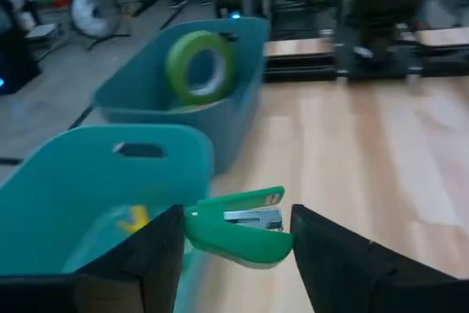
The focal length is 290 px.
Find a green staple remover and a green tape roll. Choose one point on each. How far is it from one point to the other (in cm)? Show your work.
Green staple remover: pixel (257, 248), depth ≈ 9.9 cm
Green tape roll: pixel (200, 41), depth ≈ 45.2 cm
Gap across the image ≈ 22.3 cm
Depth gap = 45.2 - 9.9 = 35.3 cm
Total distance = √(gap across the image² + depth gap²) = √(22.3² + 35.3²) = 41.8 cm
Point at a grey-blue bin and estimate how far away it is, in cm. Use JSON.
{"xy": [134, 99], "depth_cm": 43.6}
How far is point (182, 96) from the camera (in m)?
0.479
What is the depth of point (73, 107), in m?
2.382
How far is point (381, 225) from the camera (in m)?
0.302
